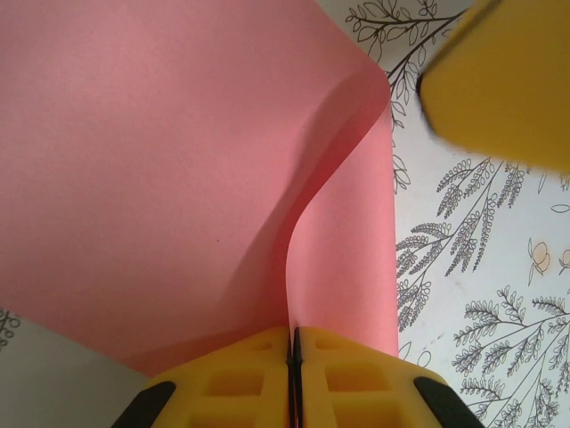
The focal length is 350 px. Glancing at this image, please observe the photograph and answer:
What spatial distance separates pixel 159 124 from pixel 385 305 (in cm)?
8.0

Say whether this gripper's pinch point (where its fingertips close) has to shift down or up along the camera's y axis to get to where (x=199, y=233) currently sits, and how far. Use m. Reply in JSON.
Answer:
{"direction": "up", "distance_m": 0.030}

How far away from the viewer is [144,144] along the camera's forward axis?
0.243ft

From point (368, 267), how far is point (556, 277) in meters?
0.104

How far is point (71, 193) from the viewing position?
69mm

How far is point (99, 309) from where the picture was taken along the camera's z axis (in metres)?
0.074

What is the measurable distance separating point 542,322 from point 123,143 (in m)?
0.173

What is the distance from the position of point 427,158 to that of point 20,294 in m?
0.111

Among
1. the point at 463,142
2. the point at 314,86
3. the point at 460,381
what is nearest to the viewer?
the point at 463,142

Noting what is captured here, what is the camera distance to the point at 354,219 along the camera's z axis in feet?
0.318

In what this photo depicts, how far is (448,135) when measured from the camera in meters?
0.066

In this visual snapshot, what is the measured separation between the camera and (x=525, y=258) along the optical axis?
13.7 cm

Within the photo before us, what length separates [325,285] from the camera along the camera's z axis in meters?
0.095

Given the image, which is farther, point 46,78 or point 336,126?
point 336,126

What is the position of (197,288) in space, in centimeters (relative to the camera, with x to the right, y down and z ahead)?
(-2.1, 1.7, 8.2)

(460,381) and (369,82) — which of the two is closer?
(369,82)

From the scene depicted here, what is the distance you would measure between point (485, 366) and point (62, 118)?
0.520 ft

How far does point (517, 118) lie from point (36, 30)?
0.085m

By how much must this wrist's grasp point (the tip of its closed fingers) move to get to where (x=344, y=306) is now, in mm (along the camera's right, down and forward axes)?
(14, -8, 4)

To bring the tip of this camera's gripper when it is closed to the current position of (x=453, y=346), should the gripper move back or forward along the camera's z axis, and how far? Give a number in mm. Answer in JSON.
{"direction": "forward", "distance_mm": 30}

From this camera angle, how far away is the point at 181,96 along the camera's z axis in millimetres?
76

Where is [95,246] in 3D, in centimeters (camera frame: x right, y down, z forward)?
(-4.0, 0.7, 7.2)

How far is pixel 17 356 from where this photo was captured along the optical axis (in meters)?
0.069

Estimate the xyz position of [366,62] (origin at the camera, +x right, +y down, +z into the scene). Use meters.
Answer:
(0.022, -0.042, 0.096)

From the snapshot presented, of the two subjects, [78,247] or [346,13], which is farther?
[346,13]

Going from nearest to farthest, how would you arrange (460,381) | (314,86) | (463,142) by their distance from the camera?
(463,142) < (314,86) < (460,381)

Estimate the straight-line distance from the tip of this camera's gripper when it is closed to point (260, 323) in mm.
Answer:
12
